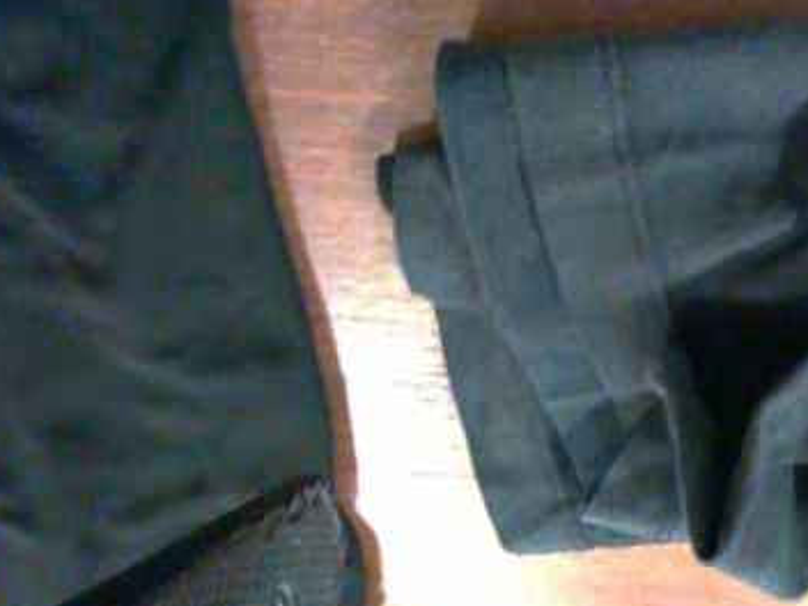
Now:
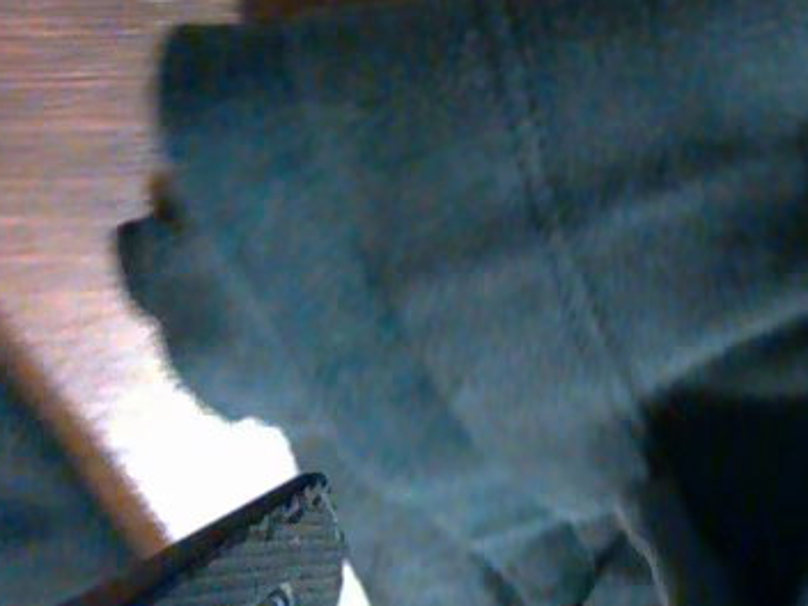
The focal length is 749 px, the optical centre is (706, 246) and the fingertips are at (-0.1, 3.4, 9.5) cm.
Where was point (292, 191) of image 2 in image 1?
[495, 124]
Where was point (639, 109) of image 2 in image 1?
[681, 103]
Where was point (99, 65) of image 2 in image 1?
[393, 65]
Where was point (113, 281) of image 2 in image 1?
[366, 195]
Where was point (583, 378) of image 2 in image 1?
[635, 263]
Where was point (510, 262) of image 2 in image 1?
[601, 180]
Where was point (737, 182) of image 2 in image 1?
[737, 154]
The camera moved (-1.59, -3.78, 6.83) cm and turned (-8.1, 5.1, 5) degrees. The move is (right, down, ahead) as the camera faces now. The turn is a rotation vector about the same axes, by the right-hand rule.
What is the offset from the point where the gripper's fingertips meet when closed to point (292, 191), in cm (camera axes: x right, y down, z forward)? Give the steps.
Match in image 1: (495, 124)
Lens distortion: small
Without the rotation = (495, 124) rotated by (8.1, -5.1, -5) degrees = (397, 30)
Parallax in y = 30 - 191 = -161 px
Pixels from centre = 30 - 246 = -216 px
Depth = (focal length · move down - pixels from centre · move ahead) / parallax = (749 · (-3.78) - (-216) · 6.83) / (-161) = (-2831.22 - (-1475.28)) / (-161) = -1355.94 / (-161) = 8.4 cm
Right of the camera = (x - centre x) · depth / focal length = (292 - 706) · 8.4 / 749 = -4.6 cm
Down from the camera = (y - centre y) · depth / focal length = (191 - 246) · 8.4 / 749 = -0.6 cm
Offset = (right, down, depth) - fingertips = (-4.6, -0.6, 8.4) - (-0.1, 3.4, 9.5) = (-4.5, -4.0, -1.1) cm
Between the fingers? no
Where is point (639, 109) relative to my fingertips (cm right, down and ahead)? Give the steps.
Match in image 1: (681, 103)
Lens distortion: small
Without the rotation = (681, 103) rotated by (8.1, -5.1, -5) degrees = (594, -6)
Parallax in y = -6 - 109 = -115 px
Pixels from centre = -6 - 246 = -252 px
Depth = (focal length · move down - pixels from centre · move ahead) / parallax = (749 · (-3.78) - (-252) · 6.83) / (-115) = (-2831.22 - (-1721.16)) / (-115) = -1110.06 / (-115) = 9.7 cm
Right of the camera = (x - centre x) · depth / focal length = (639 - 706) · 9.7 / 749 = -0.9 cm
Down from the camera = (y - centre y) · depth / focal length = (109 - 246) · 9.7 / 749 = -1.8 cm
Offset = (right, down, depth) - fingertips = (-0.9, -1.8, 9.7) - (-0.1, 3.4, 9.5) = (-0.8, -5.2, 0.2) cm
Between the fingers? no
